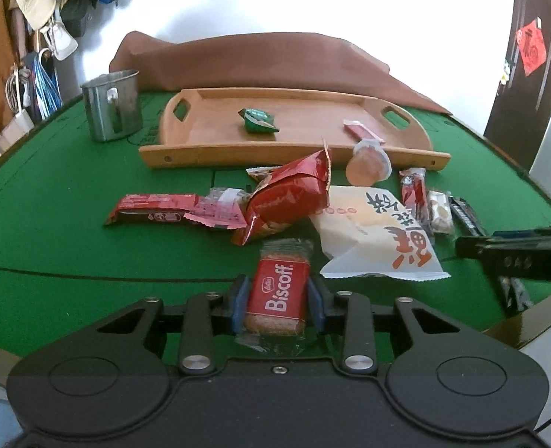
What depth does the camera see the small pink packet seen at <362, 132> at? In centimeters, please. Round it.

It's roughly 35 centimeters from the lens.

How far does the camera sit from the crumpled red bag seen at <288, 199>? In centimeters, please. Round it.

The depth is 19 centimeters.

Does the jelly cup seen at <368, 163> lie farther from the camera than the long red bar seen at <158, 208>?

yep

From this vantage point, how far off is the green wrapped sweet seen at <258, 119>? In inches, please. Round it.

Roughly 13 inches from the viewpoint.

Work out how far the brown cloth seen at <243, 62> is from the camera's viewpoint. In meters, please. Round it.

0.55 meters, roughly.

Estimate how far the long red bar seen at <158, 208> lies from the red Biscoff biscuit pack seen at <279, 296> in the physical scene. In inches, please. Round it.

Somewhere around 5 inches.

